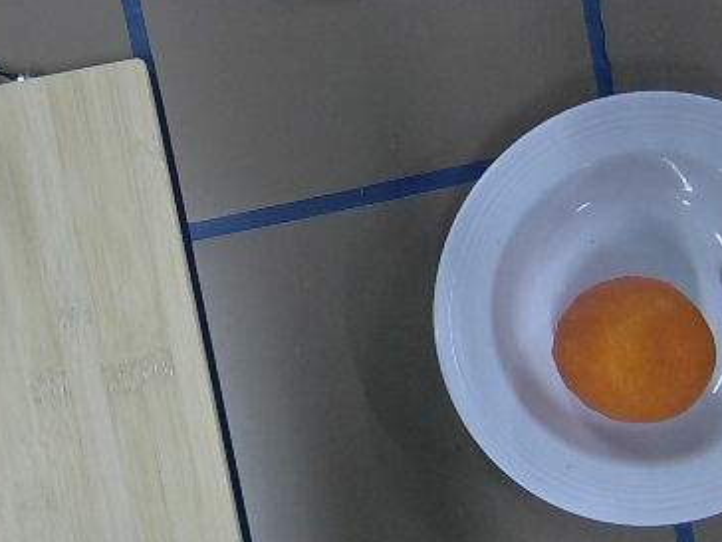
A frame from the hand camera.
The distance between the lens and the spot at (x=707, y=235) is 51.2 cm.
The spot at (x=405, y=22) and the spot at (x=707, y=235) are 19.6 cm apart.
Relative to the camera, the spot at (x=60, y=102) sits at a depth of 47.8 cm.
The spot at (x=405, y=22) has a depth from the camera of 50.2 cm.
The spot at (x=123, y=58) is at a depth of 48.7 cm.
